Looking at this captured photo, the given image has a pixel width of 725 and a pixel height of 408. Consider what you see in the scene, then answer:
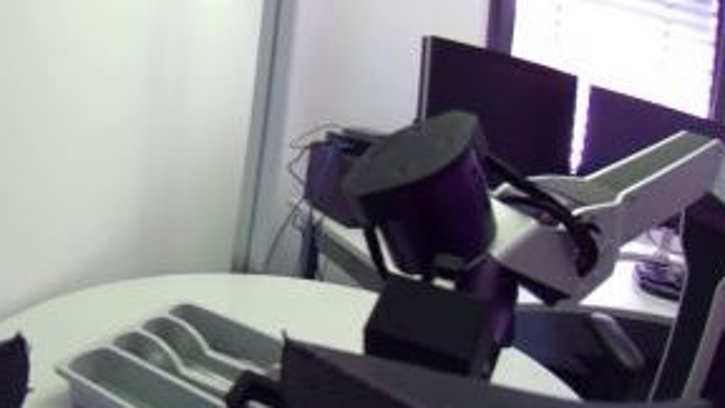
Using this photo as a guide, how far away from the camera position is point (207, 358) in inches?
30.39

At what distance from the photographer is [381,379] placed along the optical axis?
77 millimetres

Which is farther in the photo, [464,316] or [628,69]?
[628,69]

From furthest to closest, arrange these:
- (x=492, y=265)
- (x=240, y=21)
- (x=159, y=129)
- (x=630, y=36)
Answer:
(x=630, y=36) → (x=240, y=21) → (x=159, y=129) → (x=492, y=265)

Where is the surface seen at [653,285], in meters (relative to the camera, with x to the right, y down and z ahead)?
(0.902, 0.231, 1.559)

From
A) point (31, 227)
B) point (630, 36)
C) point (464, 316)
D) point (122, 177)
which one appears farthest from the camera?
point (630, 36)

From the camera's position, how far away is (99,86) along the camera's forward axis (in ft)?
2.948

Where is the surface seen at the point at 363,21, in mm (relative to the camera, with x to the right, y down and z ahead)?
(35, -755, 2326)

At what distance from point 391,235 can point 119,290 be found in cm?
85.2

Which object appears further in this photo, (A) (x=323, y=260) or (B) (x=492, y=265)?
(A) (x=323, y=260)

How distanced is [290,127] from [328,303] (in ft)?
3.114

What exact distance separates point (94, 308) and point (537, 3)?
2238 millimetres

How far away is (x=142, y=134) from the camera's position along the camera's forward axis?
1056mm

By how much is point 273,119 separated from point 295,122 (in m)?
0.871

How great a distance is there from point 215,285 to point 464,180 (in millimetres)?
900

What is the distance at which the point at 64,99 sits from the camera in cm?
81.7

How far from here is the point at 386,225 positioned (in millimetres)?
248

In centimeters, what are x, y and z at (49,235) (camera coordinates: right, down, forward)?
(-51.7, 5.4, 84.6)

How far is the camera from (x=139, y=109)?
1030 mm

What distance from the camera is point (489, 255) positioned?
0.267 metres

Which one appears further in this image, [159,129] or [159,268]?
[159,268]

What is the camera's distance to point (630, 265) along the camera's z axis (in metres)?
1.765

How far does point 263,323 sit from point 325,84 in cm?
148.6
